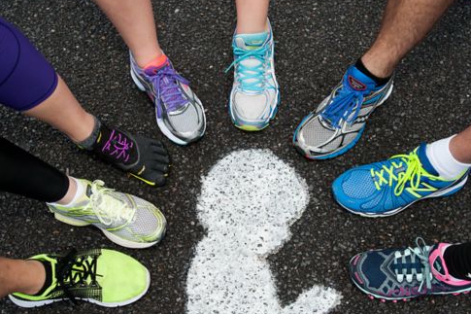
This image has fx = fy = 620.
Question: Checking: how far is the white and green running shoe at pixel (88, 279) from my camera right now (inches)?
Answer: 47.7 inches

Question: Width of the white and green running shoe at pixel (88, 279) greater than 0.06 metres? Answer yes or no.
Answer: yes

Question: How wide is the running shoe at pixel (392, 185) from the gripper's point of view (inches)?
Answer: 4.5 inches

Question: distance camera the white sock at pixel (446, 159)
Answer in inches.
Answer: 48.0 inches

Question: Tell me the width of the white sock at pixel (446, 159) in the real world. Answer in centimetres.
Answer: 8.7 centimetres

